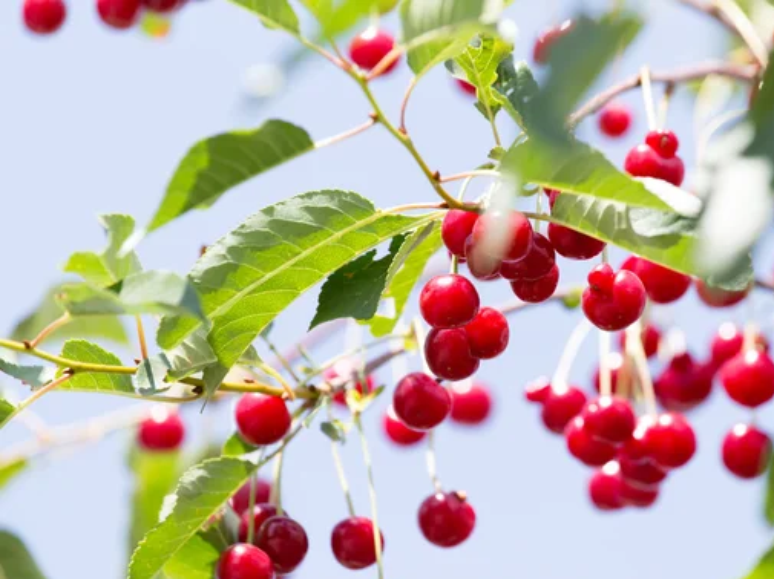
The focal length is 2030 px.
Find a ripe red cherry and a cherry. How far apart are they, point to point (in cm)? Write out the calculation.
Ripe red cherry: at (658, 279), depth: about 60.0 cm
Cherry: at (612, 297), depth: about 56.4 cm
Difference across the image: about 1.7 cm
Depth difference = 60.0 - 56.4 = 3.6 cm
Distance = sqrt(difference across the image^2 + depth difference^2) = sqrt(1.7^2 + 3.6^2) = 4.0 cm
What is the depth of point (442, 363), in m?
0.577
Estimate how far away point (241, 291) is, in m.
0.536
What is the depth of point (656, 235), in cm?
51.5
